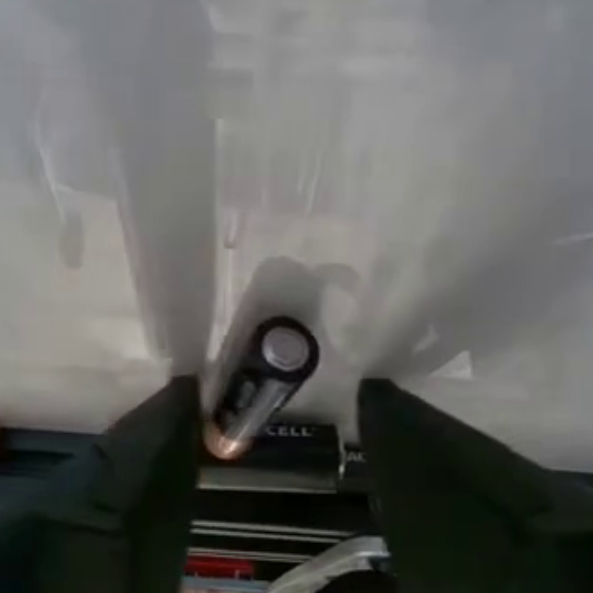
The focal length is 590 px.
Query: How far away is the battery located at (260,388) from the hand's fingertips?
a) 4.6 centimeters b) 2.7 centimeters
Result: b
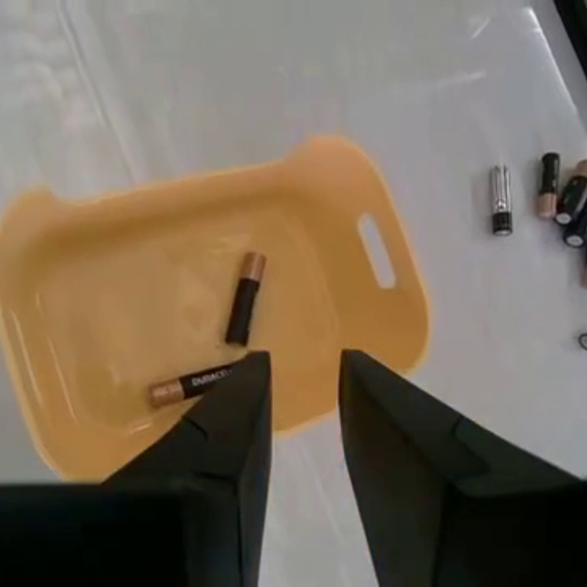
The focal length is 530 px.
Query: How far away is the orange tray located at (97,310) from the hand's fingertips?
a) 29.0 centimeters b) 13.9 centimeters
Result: b
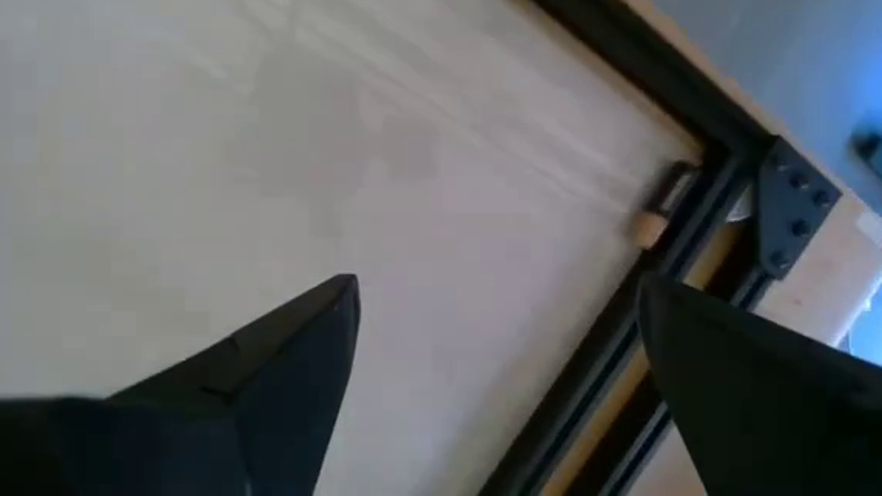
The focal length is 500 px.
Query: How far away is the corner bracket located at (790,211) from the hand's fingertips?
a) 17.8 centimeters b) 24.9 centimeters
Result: b
